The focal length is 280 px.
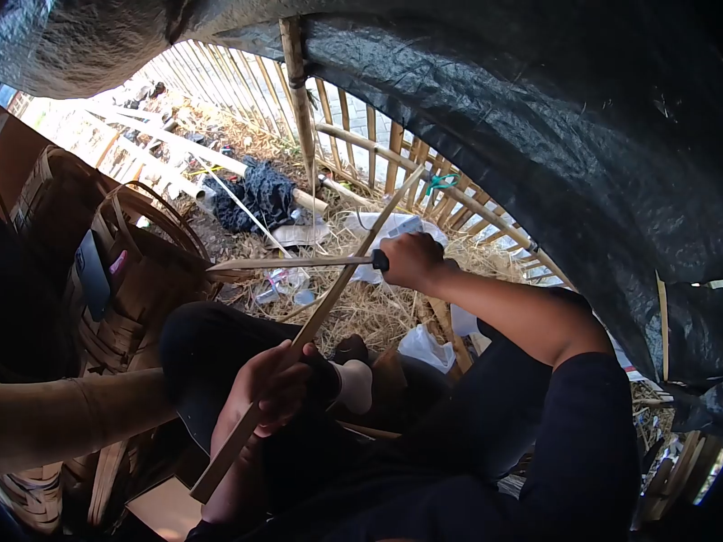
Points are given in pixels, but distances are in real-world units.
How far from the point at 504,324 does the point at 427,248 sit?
165 mm

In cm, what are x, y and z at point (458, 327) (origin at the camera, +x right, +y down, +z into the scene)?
(30.6, 18.0, 82.4)

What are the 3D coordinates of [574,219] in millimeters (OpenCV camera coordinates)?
(514, -117, 513)

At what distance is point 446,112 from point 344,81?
0.338m

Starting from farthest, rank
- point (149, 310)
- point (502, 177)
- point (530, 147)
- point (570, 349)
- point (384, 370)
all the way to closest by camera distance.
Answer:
point (384, 370) > point (502, 177) > point (530, 147) > point (149, 310) > point (570, 349)

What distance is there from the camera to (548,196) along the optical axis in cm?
53.0

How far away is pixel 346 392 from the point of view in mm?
564

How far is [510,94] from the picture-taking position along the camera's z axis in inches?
14.94

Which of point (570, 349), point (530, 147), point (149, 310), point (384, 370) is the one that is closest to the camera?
point (570, 349)

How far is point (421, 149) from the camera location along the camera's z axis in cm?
80.8

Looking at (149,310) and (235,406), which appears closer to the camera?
(235,406)

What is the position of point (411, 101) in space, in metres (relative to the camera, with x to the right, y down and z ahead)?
(0.113, -0.368, 0.517)

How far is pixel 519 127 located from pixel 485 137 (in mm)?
83

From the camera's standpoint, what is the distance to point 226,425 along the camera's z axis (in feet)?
0.810

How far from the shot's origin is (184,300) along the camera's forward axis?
41.0 centimetres

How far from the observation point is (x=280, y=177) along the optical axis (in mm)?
1203

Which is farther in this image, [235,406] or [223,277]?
[223,277]

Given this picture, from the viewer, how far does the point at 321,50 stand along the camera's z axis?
53.9 centimetres

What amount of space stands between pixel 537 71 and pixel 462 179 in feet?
1.713

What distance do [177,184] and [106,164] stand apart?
105.0 cm

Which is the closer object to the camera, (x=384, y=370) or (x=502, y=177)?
(x=502, y=177)

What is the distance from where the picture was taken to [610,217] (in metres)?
0.363

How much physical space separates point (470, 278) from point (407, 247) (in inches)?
4.27
